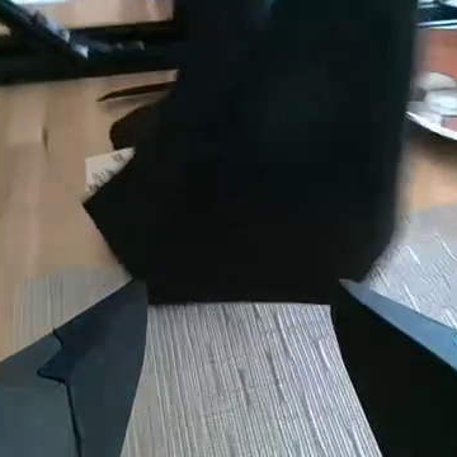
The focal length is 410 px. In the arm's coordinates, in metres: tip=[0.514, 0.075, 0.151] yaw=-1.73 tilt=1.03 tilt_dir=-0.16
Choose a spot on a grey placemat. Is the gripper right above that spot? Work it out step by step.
Grey placemat: pixel (245, 394)
Where the gripper would land: (223, 437)
Offset right in the image ≈ 0.014 m
Offset up in the image ≈ 0.025 m
Image right, in the arm's axes = (cos(yaw), sin(yaw)) = (cos(-1.73), sin(-1.73)) = (-0.159, -0.987)
Image up, in the arm's axes = (-sin(yaw), cos(yaw)) = (0.987, -0.159)
Move = offset right × image right + offset up × image up = 0.014 × (-0.159, -0.987) + 0.025 × (0.987, -0.159) = (0.022, -0.018) m
New position = tip + move = (0.514, 0.075) + (0.022, -0.018) = (0.536, 0.057) m
Distance to move = √(0.022² + (-0.018)²) = 0.028 m
Lined up (within 0.02 m)? 0.028 ≥ 0.02, so no
